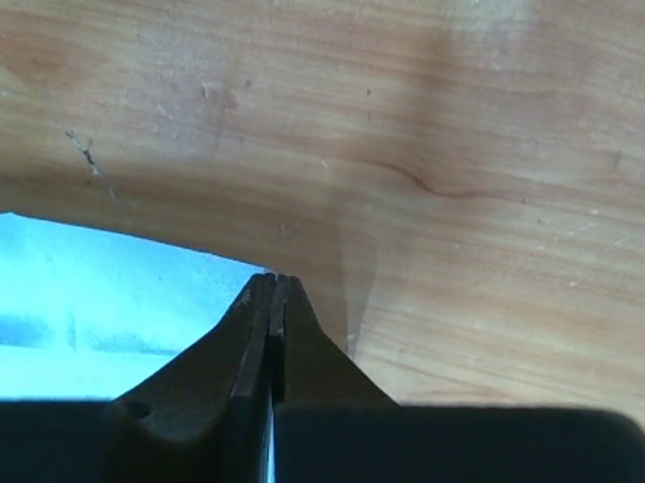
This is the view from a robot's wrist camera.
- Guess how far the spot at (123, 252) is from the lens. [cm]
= 18.6
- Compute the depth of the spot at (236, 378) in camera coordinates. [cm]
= 8.7
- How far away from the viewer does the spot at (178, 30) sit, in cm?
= 15.2
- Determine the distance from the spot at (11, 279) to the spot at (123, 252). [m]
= 0.038
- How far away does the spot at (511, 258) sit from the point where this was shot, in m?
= 0.172
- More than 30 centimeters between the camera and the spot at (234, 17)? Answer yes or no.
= no
